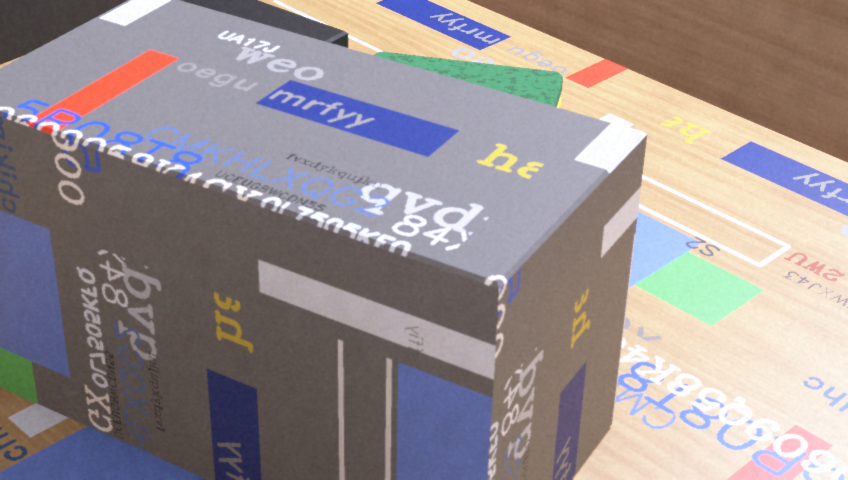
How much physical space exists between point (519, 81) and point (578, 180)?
6.01 inches

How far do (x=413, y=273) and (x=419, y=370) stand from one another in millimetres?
21

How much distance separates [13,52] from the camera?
49.0 centimetres

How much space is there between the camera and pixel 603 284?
0.995ft

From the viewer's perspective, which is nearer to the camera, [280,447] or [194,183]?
[194,183]

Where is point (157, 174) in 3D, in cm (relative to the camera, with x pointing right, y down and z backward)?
(-5.1, -1.3, -28.3)

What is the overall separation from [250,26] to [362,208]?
0.082m

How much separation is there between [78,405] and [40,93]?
7.3cm

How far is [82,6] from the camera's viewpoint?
50.5 centimetres

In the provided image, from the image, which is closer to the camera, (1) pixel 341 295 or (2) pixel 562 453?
(1) pixel 341 295

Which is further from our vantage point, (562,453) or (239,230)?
(562,453)

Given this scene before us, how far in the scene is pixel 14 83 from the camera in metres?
0.310

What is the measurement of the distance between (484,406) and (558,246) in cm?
3.2

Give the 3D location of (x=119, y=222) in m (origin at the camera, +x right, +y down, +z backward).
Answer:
(-0.061, -0.004, -0.296)

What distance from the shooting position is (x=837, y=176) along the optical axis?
0.439 m

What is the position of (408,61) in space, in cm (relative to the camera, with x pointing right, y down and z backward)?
(-0.5, -5.3, -44.0)

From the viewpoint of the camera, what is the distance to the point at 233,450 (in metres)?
0.312

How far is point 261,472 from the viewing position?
12.23 inches

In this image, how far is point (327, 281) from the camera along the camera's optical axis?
0.273 meters

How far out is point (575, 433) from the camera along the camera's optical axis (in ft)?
1.040

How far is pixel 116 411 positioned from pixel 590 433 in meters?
0.105
